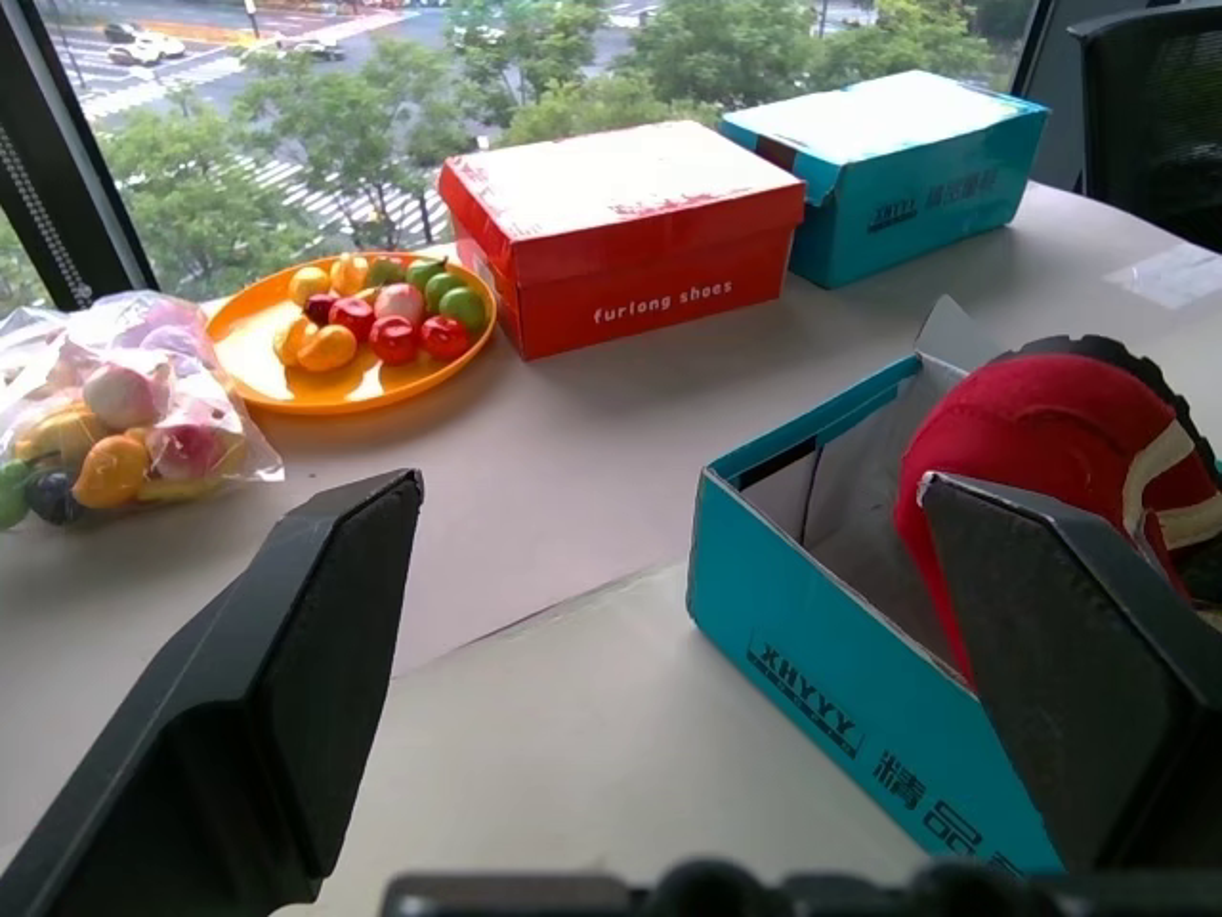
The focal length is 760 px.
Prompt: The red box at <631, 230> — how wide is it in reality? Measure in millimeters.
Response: 222 mm

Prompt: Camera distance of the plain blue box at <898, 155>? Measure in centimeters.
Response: 52.5 cm

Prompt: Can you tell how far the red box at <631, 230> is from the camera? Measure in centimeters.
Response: 46.4 cm

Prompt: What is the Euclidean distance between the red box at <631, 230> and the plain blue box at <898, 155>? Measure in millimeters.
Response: 210 mm

